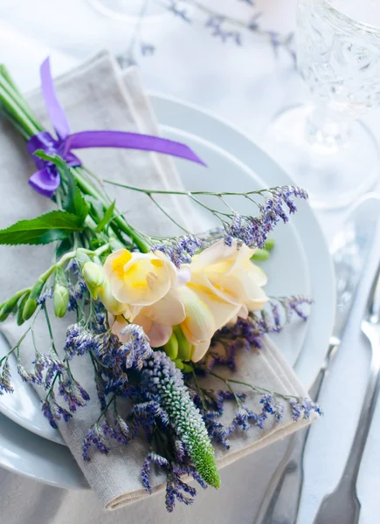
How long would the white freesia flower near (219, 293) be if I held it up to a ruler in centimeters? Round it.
7 cm.

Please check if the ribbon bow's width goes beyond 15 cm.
No.

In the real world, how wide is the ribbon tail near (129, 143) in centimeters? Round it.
1 cm.

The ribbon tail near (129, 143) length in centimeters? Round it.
9 cm.

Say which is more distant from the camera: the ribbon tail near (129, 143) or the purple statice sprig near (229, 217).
The ribbon tail.

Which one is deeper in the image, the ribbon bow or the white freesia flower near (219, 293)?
The ribbon bow.

